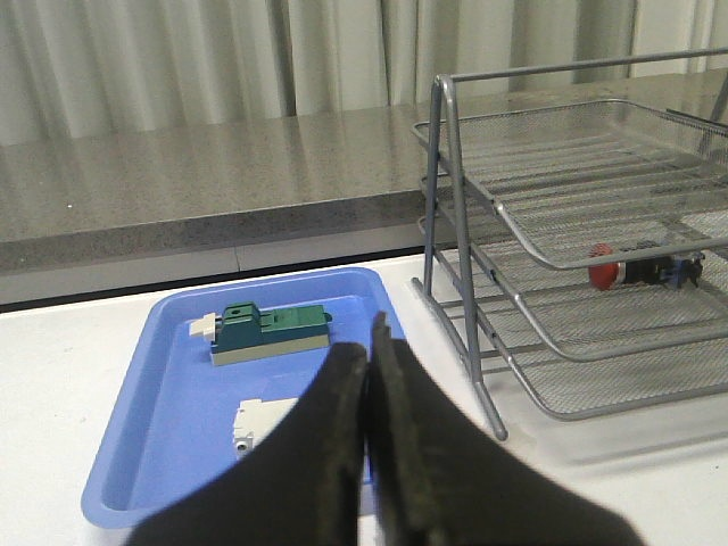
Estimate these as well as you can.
Q1. the spot at pixel x=698, y=428 or the spot at pixel x=317, y=267 nearer to camera
A1. The spot at pixel x=698, y=428

Q2. Can you see a blue tray? True or false?
A2. True

Q3. What depth would a depth sensor at the camera report for the spot at pixel x=654, y=74, in cm?
A3. 129.3 centimetres

